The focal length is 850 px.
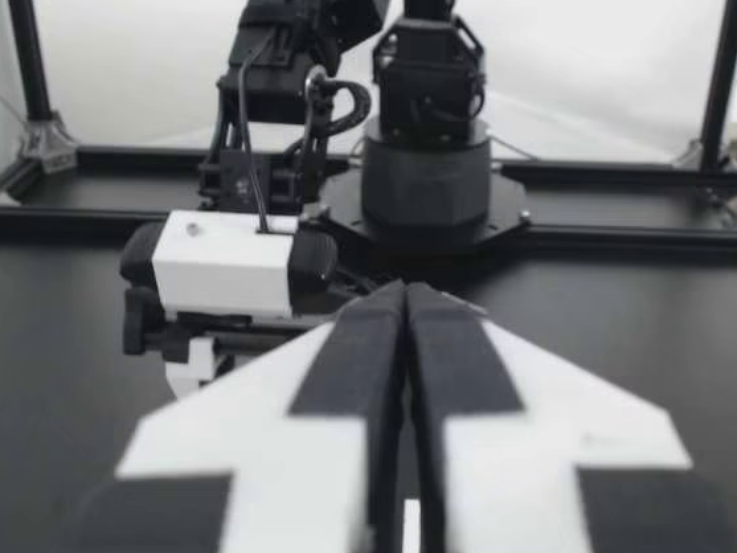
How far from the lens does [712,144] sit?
0.89 metres

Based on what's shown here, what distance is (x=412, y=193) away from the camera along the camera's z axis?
74.7 cm

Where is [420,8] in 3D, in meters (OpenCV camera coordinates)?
(0.040, -0.207, 0.647)

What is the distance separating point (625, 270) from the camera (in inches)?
28.98

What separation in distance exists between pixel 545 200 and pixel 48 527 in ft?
1.89

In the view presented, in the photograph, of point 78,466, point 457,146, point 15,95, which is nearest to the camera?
point 78,466

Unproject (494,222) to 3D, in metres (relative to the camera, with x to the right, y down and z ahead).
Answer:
(0.115, -0.049, 0.769)

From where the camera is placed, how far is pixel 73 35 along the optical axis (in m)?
0.95

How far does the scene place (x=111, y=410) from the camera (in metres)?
0.57

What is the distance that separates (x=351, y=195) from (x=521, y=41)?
0.31m

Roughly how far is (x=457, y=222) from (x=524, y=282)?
8.7 centimetres

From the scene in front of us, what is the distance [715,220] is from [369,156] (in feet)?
1.17

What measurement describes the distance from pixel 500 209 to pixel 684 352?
0.773ft

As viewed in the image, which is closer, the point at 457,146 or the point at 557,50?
the point at 457,146

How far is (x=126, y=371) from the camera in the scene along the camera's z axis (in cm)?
61.3

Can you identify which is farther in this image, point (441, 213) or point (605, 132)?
point (605, 132)

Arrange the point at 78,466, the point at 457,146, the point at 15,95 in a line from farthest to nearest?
the point at 15,95, the point at 457,146, the point at 78,466

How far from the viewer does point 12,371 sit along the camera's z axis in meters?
0.61

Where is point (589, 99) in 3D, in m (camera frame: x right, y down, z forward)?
(0.258, -0.207, 0.971)

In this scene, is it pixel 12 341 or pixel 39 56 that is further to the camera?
pixel 39 56

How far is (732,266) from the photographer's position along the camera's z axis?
0.74m

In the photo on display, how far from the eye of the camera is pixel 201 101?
1005 mm

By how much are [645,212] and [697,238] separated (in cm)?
8.8
